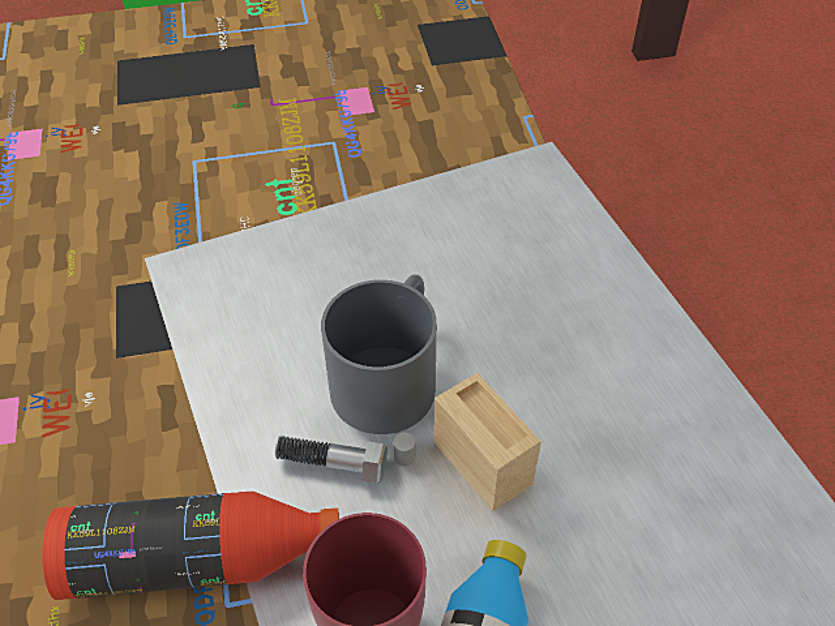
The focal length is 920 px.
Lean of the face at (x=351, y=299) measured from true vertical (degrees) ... 0
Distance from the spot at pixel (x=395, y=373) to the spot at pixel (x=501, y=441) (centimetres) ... 10
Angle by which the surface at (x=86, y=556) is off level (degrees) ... 33
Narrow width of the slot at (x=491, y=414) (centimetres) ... 2
